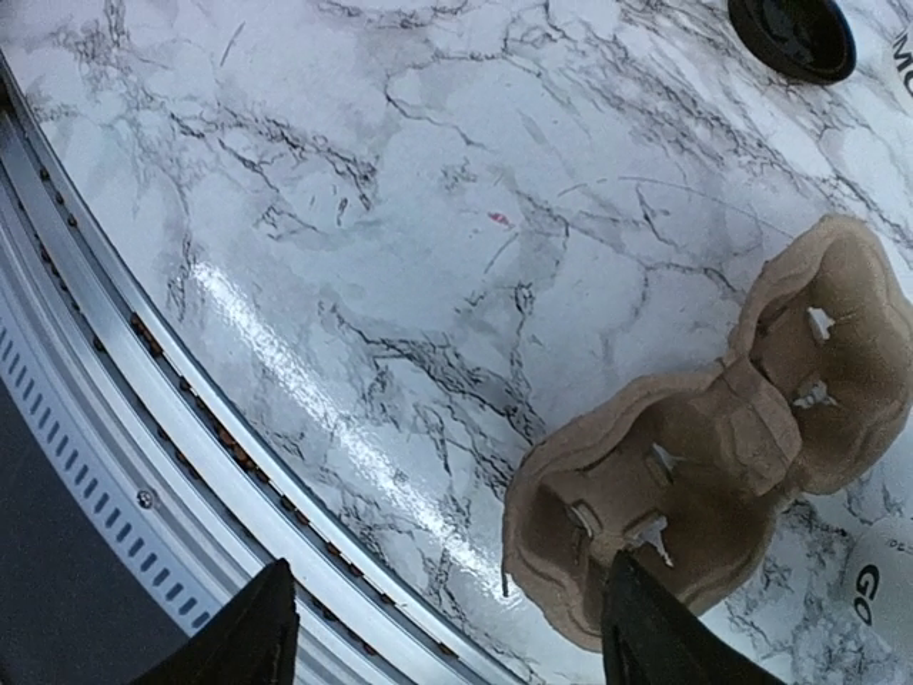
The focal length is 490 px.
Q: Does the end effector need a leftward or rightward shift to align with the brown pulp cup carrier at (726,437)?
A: right
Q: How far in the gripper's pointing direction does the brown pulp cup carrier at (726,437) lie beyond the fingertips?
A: around 0.066 m
